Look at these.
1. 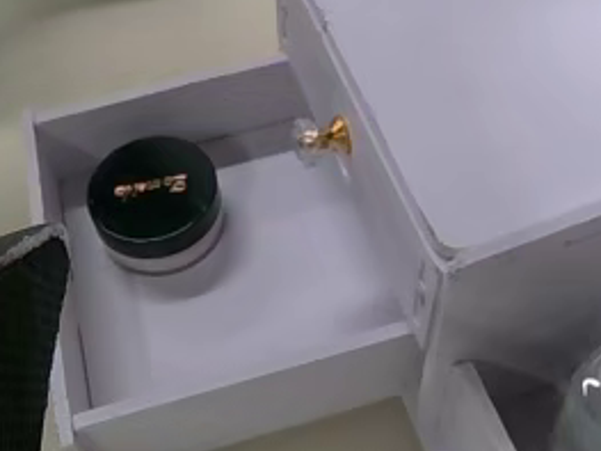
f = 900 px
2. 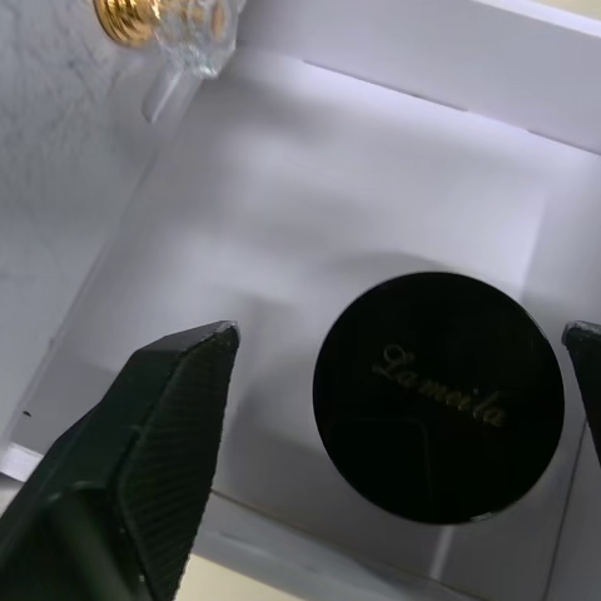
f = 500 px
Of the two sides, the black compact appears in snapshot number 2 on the right.
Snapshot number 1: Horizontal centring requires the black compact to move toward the right.
